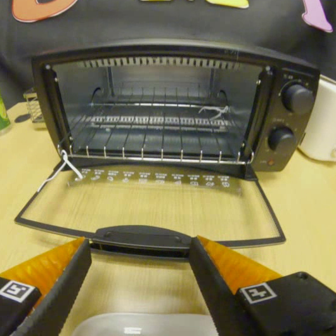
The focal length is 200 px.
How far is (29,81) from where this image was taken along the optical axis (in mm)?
502

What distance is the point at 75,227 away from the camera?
0.21m

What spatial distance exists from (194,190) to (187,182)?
18mm

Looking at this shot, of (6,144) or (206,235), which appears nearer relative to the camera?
(206,235)

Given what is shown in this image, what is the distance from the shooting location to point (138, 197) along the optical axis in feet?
0.84

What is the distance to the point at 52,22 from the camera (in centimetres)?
38.0

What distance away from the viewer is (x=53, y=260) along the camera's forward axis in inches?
3.92

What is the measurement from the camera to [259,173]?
0.996ft

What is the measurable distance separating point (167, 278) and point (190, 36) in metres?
0.64

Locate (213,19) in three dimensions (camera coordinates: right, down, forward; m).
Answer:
(0.156, -0.497, 0.430)

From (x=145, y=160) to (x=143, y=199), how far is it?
60 millimetres

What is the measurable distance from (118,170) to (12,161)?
21.1 centimetres

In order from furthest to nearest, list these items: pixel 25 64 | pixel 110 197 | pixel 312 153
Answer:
pixel 25 64
pixel 312 153
pixel 110 197

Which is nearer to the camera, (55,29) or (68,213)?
(68,213)

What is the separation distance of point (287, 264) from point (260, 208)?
9.9cm

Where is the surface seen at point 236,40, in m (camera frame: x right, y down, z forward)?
(0.224, -0.435, 0.471)

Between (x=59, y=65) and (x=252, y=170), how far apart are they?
0.941 feet

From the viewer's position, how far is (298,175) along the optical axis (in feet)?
1.00

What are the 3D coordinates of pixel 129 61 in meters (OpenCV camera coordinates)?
(-0.037, -0.124, 0.178)

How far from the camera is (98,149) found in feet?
0.92

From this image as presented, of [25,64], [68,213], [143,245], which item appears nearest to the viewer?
[143,245]

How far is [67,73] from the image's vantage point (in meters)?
0.21

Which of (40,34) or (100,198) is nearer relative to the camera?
(100,198)
